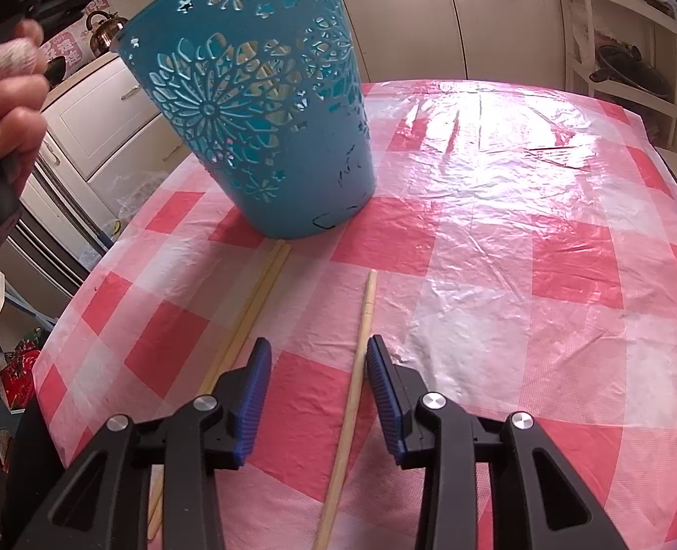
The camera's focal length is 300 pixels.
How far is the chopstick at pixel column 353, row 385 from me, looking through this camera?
roughly 0.122 m
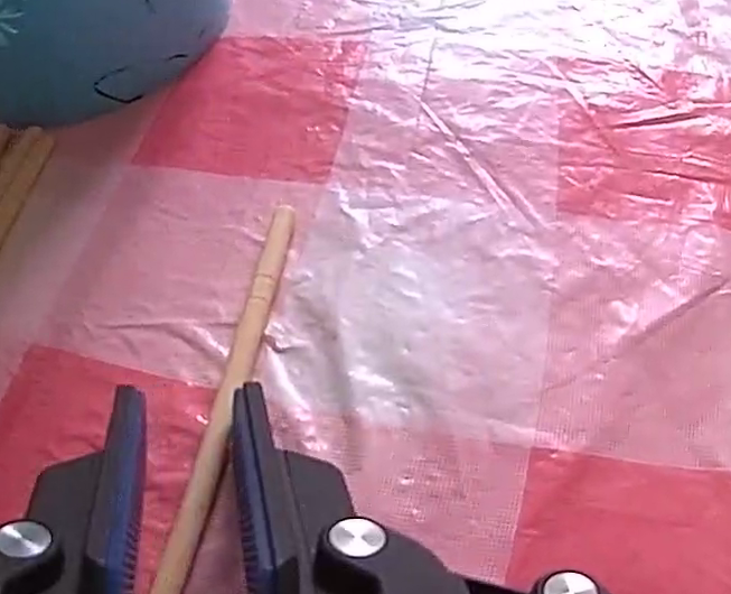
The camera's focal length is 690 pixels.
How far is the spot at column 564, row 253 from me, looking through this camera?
roughly 0.147 m
